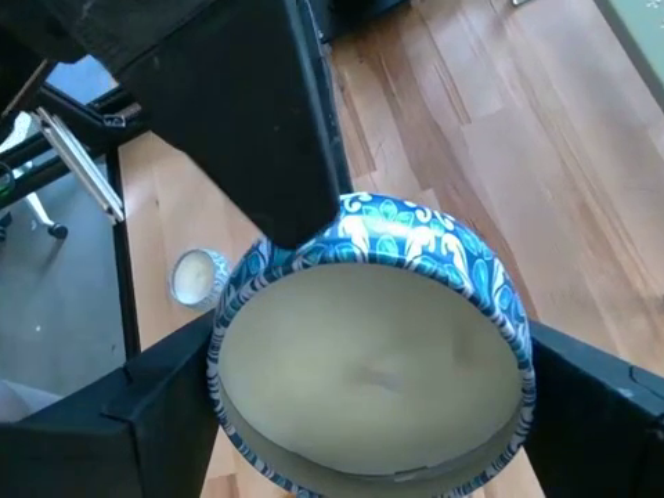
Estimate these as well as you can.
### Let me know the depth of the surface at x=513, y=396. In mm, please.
90 mm

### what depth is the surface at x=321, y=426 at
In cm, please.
10.6 cm

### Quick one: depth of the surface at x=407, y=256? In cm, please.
7.8 cm

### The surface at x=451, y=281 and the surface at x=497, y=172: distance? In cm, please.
36.8 cm

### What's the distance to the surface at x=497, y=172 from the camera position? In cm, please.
41.3 cm

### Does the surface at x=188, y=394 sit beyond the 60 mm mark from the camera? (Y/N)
Y

